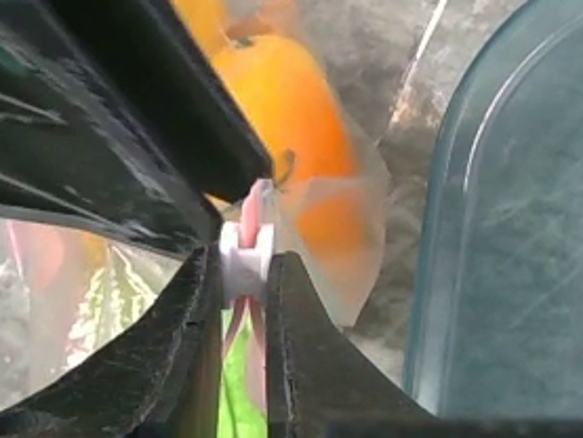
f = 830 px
1. How far off is the spot at 245,53 from whoever took this picture (mm)? Roughly is fine. Answer in JSON.
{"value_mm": 290}
2. Can you tell how far the spot at 415,123 is from the camera (mm)? Roughly is fine. Answer in JSON.
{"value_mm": 351}
3. The spot at 245,53 is how far from the spot at 200,220 (mm)? Roughly is fine. Answer in JSON.
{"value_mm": 147}
4. Along the viewing direction, how far away is the spot at 38,365 (mm)? Roughly is fine. Answer in JSON.
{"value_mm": 447}
5. Let me know the depth of the spot at 501,352. Use mm. Roughly is fine. Answer in JSON.
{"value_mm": 321}
6. how far away is the spot at 200,220 from the camera in this shot
Use mm. Roughly is fine. Answer in JSON.
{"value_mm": 155}
